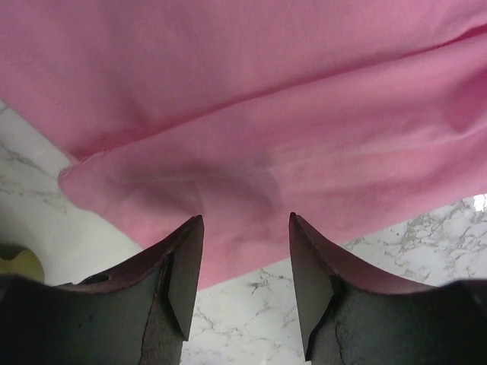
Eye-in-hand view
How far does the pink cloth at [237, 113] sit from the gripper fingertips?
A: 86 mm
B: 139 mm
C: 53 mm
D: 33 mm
C
